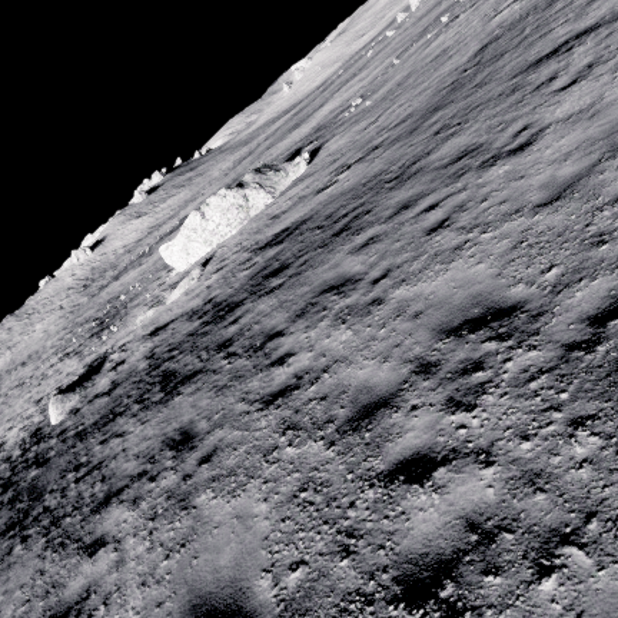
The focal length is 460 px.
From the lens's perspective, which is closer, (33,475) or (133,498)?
(133,498)

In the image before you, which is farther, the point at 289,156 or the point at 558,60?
the point at 289,156

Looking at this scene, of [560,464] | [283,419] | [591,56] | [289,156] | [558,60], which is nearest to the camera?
[560,464]

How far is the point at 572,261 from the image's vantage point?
5.06 metres

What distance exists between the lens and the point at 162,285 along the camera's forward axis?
86.3 feet

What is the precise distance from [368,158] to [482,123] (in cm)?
604

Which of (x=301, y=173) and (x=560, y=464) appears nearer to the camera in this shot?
(x=560, y=464)

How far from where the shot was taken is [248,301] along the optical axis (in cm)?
1267

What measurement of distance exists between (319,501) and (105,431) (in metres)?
9.00

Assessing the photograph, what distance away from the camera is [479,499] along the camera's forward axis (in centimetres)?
378

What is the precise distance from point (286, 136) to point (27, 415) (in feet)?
113

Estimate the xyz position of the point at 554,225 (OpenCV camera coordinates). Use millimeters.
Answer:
(3115, -1087, 5761)

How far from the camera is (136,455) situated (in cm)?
938

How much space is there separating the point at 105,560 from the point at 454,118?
41.1 feet

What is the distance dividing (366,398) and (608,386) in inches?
106

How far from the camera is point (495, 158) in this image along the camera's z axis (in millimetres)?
8569

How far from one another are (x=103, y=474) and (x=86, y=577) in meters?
2.94

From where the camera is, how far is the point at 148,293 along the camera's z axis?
2648 cm

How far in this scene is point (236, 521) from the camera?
18.7ft

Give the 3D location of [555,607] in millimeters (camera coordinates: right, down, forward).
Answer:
(1485, 1779, 2928)

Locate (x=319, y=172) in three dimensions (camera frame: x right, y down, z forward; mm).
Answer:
(489, -6500, 21055)

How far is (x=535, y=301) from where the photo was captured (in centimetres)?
500

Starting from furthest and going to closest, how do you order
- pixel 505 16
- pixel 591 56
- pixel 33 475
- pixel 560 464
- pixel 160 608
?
pixel 505 16 → pixel 33 475 → pixel 591 56 → pixel 160 608 → pixel 560 464
